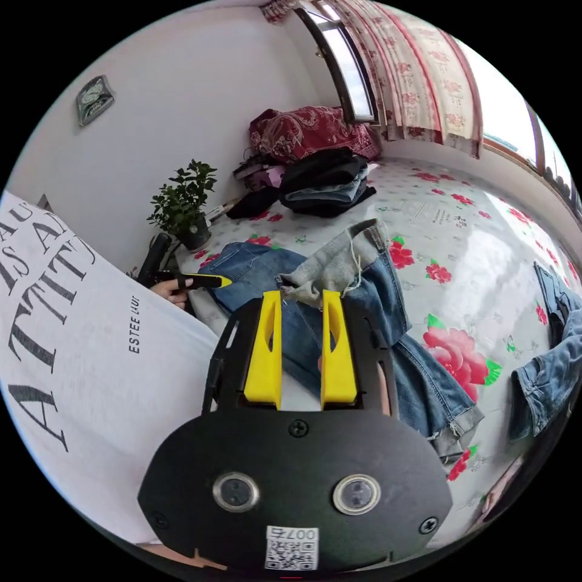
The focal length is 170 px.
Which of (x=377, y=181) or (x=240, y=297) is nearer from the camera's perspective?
(x=240, y=297)

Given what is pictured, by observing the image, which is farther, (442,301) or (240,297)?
(240,297)

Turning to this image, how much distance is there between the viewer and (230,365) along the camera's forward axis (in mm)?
70

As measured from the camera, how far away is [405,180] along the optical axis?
87.5cm

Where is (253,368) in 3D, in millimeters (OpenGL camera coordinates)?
(-16, -31, -69)

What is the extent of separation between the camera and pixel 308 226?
0.750m

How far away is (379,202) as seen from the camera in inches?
29.50

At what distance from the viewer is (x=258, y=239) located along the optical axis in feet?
2.626

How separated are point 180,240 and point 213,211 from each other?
507 millimetres

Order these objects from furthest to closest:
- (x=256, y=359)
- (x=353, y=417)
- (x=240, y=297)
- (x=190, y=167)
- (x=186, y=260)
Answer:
1. (x=186, y=260)
2. (x=190, y=167)
3. (x=240, y=297)
4. (x=256, y=359)
5. (x=353, y=417)

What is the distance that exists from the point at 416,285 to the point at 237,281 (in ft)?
1.879

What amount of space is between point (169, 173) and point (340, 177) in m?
1.245

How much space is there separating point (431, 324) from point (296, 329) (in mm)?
346

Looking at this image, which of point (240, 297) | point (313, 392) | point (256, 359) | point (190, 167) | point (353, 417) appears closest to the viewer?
point (353, 417)

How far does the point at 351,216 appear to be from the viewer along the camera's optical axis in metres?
0.716

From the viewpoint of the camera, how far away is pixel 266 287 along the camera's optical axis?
0.547m

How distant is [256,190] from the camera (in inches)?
46.51

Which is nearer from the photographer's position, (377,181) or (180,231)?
(180,231)

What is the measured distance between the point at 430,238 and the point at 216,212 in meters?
1.426

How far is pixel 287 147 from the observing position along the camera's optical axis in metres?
0.895

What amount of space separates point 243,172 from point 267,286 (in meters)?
1.121

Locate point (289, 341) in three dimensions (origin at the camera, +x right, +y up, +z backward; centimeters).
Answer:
(-0.5, -10.9, -40.6)

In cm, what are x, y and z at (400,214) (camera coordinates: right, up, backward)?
(50.3, 37.5, -63.8)
